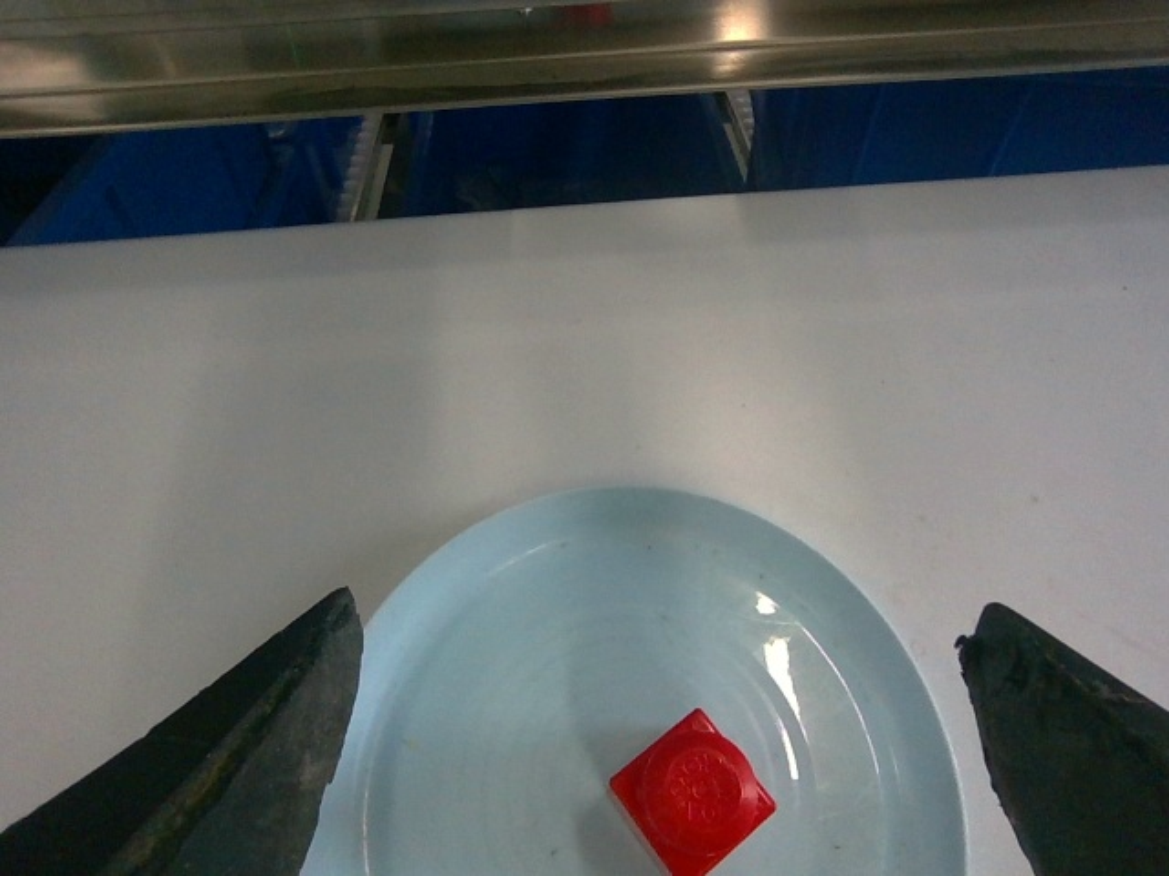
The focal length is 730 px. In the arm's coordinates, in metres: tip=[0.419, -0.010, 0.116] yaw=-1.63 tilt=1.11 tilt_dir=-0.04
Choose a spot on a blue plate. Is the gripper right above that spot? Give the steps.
Blue plate: pixel (477, 732)
Spot straight below the gripper: (648, 754)
Error right in the picture ≈ -0.051 m
Error up in the picture ≈ 0.014 m
Picture right, in the arm's axes = (cos(yaw), sin(yaw)) = (cos(-1.63), sin(-1.63)) = (-0.059, -0.998)
Picture up, in the arm's axes = (-sin(yaw), cos(yaw)) = (0.998, -0.059)
Move = error right · picture right + error up · picture up = -0.051 · (-0.059, -0.998) + 0.014 · (0.998, -0.059) = (0.017, 0.050) m
Target = tip + move = (0.419, -0.010) + (0.017, 0.050) = (0.436, 0.040) m
Distance to move = √(0.017² + 0.050²) = 0.053 m
Lined up (within 0.02 m)? 0.053 ≥ 0.02, so no
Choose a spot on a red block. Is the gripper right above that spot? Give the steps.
Red block: pixel (695, 791)
Spot straight below the gripper: (648, 754)
Error right in the picture ≈ 0.011 m
Error up in the picture ≈ -0.009 m
Picture right, in the arm's axes = (cos(yaw), sin(yaw)) = (cos(-1.63), sin(-1.63)) = (-0.059, -0.998)
Picture up, in the arm's axes = (-sin(yaw), cos(yaw)) = (0.998, -0.059)
Move = error right · picture right + error up · picture up = 0.011 · (-0.059, -0.998) + (-0.009) · (0.998, -0.059) = (-0.010, -0.010) m
Target = tip + move = (0.419, -0.010) + (-0.010, -0.010) = (0.409, -0.020) m
Distance to move = √((-0.010)² + (-0.010)²) = 0.014 m
Lined up (within 0.02 m)? 0.014 < 0.02, so yes
